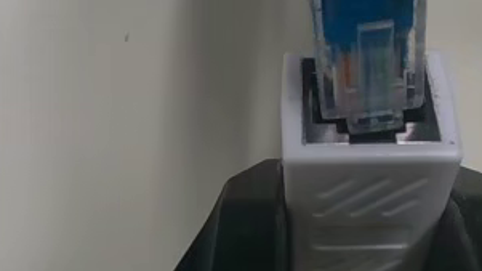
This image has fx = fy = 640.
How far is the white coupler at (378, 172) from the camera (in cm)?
7.7
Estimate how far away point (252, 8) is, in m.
0.137
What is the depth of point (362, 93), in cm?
7.3
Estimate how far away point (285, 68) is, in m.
0.084
